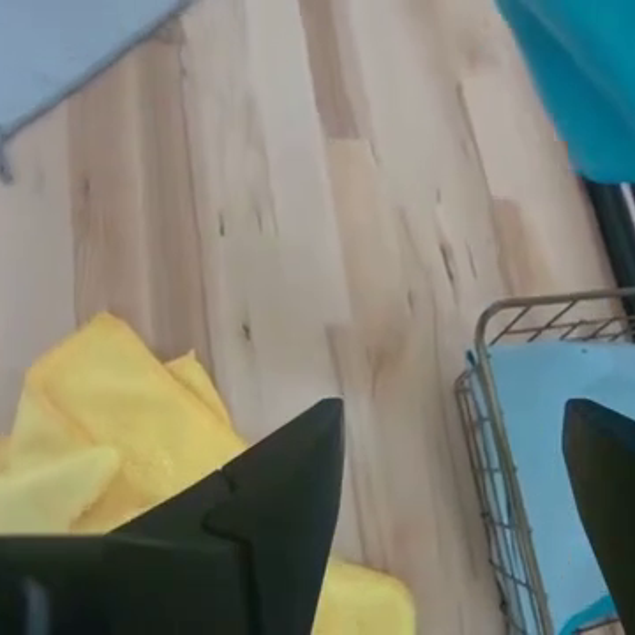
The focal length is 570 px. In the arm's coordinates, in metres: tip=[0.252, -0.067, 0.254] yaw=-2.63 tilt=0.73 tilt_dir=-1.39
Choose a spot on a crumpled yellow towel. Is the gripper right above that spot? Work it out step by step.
Crumpled yellow towel: at (99, 433)
Spot straight below the gripper: (296, 483)
Error right in the picture ~ -0.116 m
Error up in the picture ~ 0.025 m
Picture right, in the arm's axes = (cos(yaw), sin(yaw)) = (cos(-2.63), sin(-2.63)) = (-0.872, -0.490)
Picture up, in the arm's axes = (-sin(yaw), cos(yaw)) = (0.490, -0.872)
Move = error right * picture right + error up * picture up = -0.116 * (-0.872, -0.490) + 0.025 * (0.490, -0.872) = (0.113, 0.035) m
New position = tip + move = (0.252, -0.067) + (0.113, 0.035) = (0.365, -0.032) m
Distance to move = sqrt(0.113**2 + 0.035**2) = 0.118 m
Lined up (within 0.02 m)? 0.118 >= 0.02, so no
